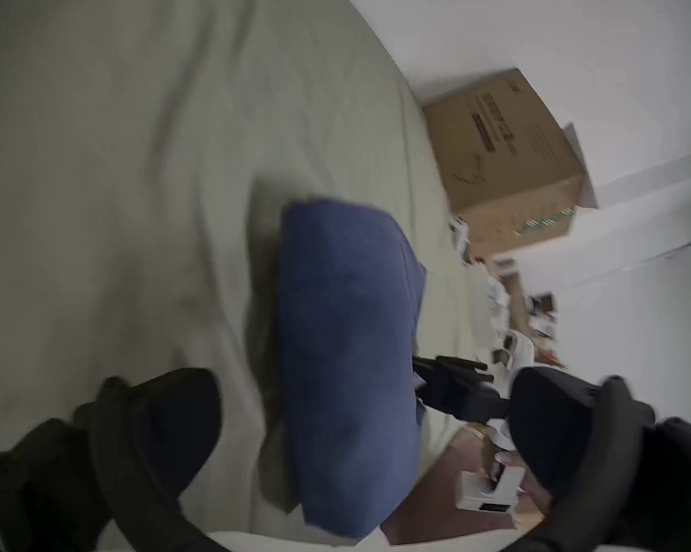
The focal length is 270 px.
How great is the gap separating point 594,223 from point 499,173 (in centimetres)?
241.4

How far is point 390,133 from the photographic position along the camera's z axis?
1.446 ft

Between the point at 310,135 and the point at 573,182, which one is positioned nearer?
the point at 310,135

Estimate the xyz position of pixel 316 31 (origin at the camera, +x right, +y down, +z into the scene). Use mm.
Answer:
(-48, -339, 277)

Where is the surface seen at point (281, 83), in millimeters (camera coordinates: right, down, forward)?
(-60, -167, 197)

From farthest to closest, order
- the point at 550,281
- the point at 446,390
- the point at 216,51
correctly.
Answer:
the point at 550,281, the point at 446,390, the point at 216,51

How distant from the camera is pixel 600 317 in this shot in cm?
219.7

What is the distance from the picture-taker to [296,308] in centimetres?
14.3

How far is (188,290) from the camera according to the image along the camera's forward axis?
114 millimetres

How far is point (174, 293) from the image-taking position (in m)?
0.11

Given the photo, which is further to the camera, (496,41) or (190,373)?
(496,41)

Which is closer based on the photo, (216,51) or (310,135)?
(216,51)

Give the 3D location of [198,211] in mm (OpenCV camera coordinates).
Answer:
(-75, -31, 124)

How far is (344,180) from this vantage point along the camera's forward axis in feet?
0.85

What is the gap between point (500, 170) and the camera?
765 millimetres

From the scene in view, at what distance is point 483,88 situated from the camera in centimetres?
85.9

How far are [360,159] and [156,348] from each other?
0.929ft

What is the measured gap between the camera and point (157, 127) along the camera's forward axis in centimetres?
10.5

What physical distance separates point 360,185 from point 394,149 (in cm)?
19.6

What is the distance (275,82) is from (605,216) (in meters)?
3.16

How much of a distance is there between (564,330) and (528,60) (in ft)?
9.61

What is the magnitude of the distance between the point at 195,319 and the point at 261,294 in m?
0.04

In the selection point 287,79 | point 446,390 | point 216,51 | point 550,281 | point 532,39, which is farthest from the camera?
point 550,281
